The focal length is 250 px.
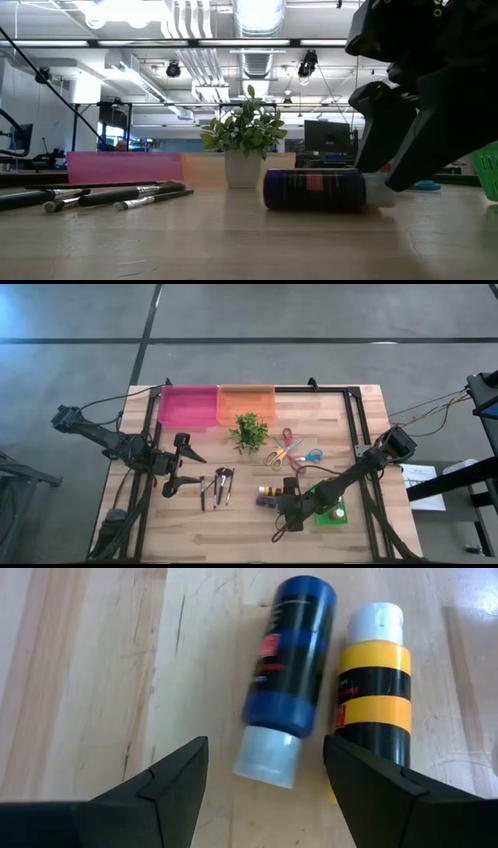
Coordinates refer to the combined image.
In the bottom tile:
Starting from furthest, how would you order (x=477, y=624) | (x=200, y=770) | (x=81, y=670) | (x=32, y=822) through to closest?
1. (x=477, y=624)
2. (x=81, y=670)
3. (x=200, y=770)
4. (x=32, y=822)

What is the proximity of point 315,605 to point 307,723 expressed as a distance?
5.4cm

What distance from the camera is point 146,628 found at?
141 mm

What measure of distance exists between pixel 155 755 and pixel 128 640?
65mm

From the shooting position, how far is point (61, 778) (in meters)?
0.12

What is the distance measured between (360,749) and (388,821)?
2.8cm

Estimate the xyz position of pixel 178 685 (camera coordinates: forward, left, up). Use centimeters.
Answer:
(13.5, 3.6, 1.2)

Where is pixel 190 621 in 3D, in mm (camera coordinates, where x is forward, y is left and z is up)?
(145, 32, 49)

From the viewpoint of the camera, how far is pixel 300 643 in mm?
110

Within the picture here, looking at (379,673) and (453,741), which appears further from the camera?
(453,741)

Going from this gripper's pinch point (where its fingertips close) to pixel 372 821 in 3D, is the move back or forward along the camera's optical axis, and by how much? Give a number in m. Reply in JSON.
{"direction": "back", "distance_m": 0.036}

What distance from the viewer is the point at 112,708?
129 millimetres

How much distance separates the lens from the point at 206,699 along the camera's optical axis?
135 mm

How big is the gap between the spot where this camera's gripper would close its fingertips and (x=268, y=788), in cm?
2.8

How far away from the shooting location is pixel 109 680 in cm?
13.2

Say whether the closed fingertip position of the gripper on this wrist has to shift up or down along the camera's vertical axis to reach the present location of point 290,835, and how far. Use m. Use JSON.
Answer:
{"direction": "down", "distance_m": 0.044}

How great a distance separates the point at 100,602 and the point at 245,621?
8.2 centimetres

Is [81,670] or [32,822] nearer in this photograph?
[32,822]

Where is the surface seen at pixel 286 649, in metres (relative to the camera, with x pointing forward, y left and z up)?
(0.110, -0.017, 0.025)

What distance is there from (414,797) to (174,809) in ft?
0.20

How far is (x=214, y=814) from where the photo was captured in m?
0.12

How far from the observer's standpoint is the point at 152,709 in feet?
0.43

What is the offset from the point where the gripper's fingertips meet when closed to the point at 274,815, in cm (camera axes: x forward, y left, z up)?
(1.4, -0.3, -3.4)

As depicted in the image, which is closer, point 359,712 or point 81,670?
point 359,712

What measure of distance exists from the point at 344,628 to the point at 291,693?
75 mm

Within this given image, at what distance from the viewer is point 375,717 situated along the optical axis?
106 millimetres

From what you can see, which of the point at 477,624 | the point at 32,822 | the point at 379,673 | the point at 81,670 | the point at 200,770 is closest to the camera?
the point at 32,822
